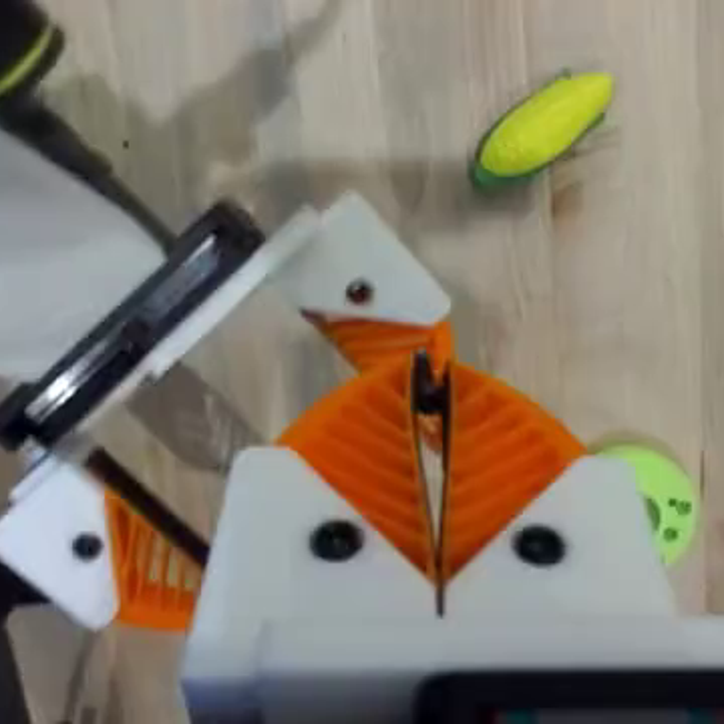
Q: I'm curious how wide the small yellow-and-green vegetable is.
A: approx. 34 mm
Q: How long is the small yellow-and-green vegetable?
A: approx. 90 mm
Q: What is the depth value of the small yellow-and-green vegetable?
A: approx. 392 mm
